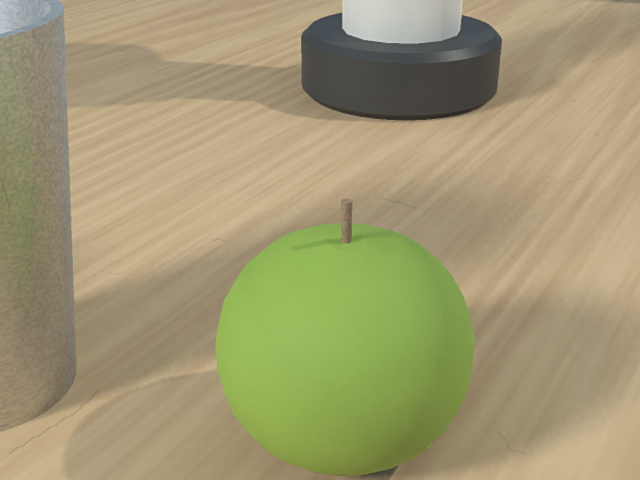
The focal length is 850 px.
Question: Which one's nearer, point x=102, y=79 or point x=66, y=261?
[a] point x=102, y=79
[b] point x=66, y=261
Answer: [b] point x=66, y=261

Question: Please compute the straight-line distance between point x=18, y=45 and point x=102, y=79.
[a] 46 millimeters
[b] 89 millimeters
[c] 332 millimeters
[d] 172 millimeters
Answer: [c] 332 millimeters

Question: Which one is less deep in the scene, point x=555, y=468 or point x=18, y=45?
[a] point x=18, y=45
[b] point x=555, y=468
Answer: [a] point x=18, y=45

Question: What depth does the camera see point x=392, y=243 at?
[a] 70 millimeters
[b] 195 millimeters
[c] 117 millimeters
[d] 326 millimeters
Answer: [b] 195 millimeters

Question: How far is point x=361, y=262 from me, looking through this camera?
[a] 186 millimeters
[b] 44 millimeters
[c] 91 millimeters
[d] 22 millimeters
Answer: [a] 186 millimeters

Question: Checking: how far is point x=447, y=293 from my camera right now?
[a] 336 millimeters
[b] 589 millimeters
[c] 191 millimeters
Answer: [c] 191 millimeters

